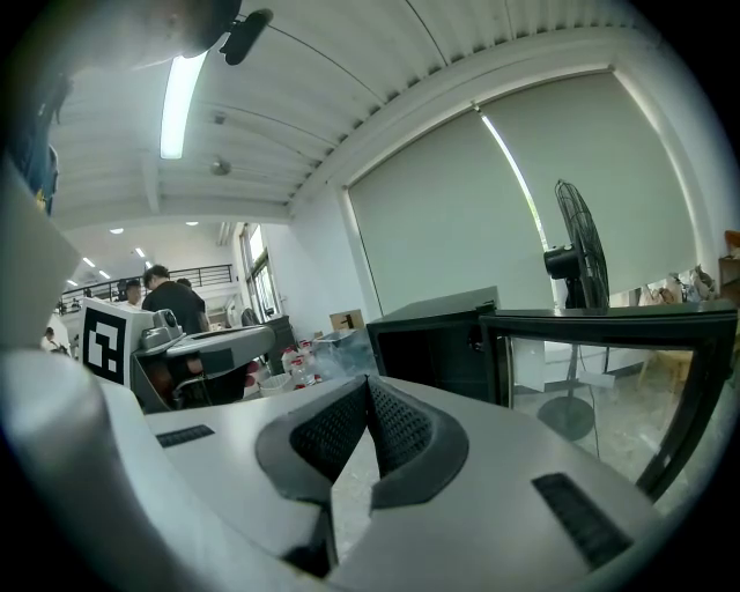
1. At what distance from the camera does point (x=338, y=167) appear? (in m) Answer in JSON.
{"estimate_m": 1.90}
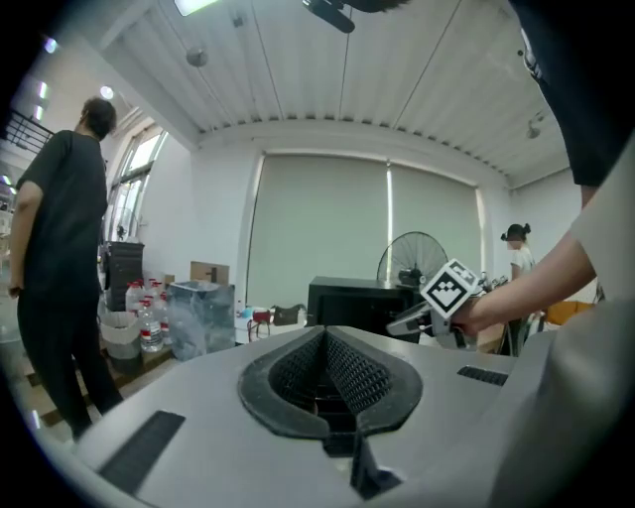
2. At what distance from the camera does the cardboard box at pixel (x=209, y=271) appear? (in m) Answer in JSON.
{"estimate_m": 1.52}
